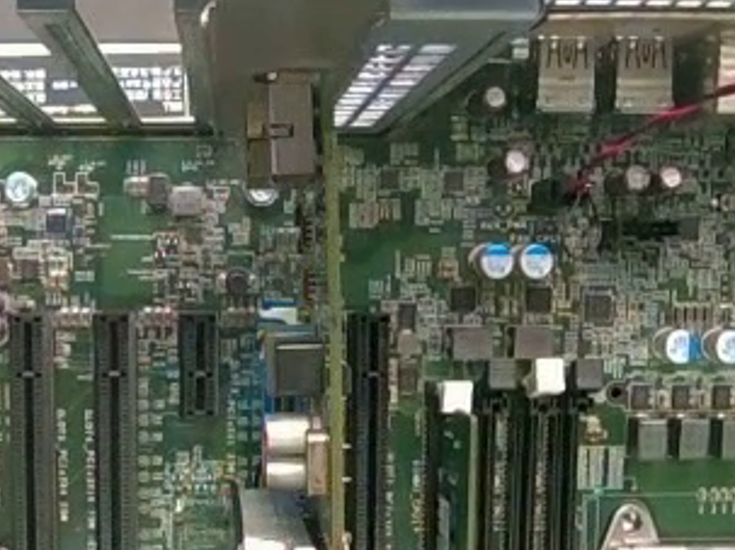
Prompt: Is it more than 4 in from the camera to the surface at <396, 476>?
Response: Yes.

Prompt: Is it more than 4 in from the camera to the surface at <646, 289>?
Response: Yes.

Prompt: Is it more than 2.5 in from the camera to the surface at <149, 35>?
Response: Yes.

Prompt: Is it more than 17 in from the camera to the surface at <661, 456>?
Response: No.

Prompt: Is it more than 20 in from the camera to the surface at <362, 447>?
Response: No.

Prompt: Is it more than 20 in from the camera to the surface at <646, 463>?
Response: No.

